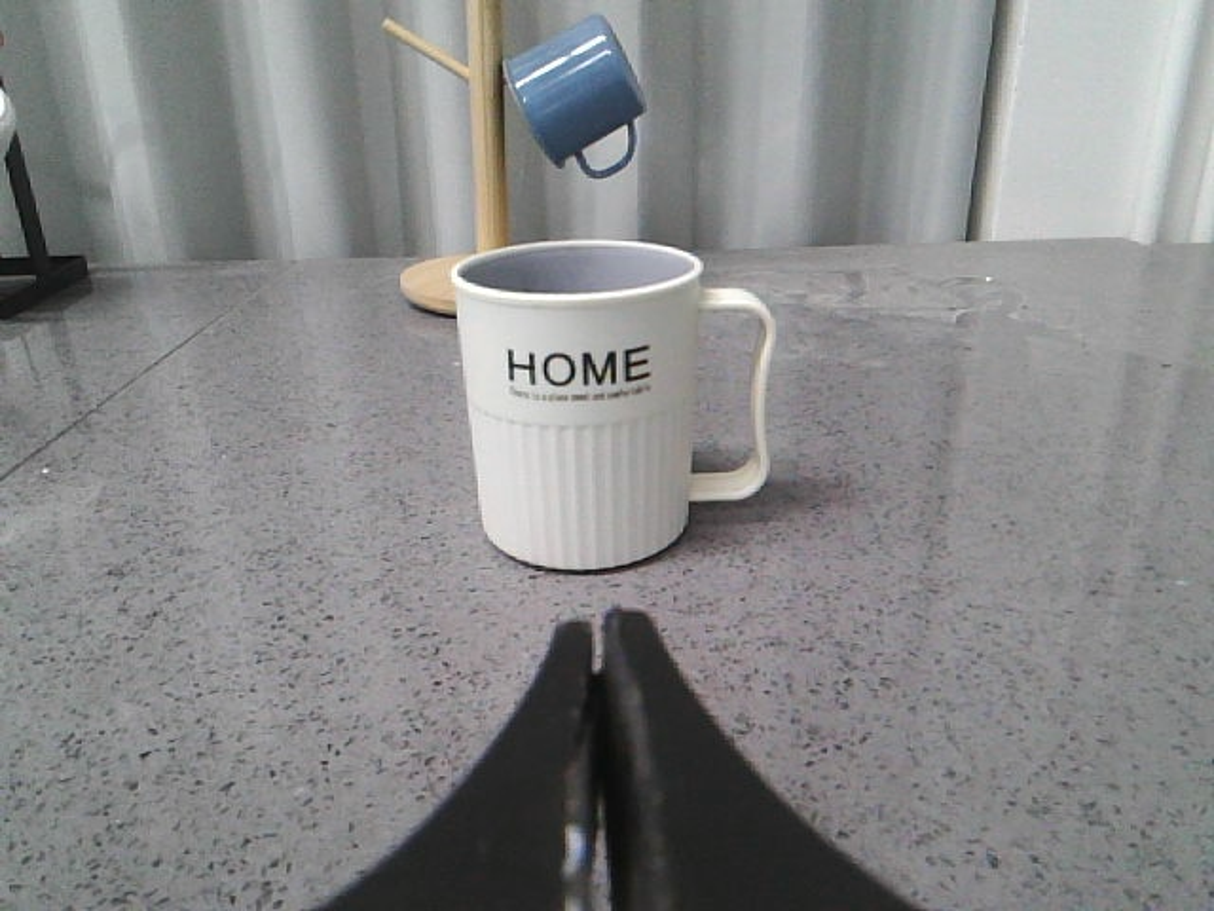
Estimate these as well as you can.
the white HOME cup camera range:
0.287 m.
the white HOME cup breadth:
0.103 m.
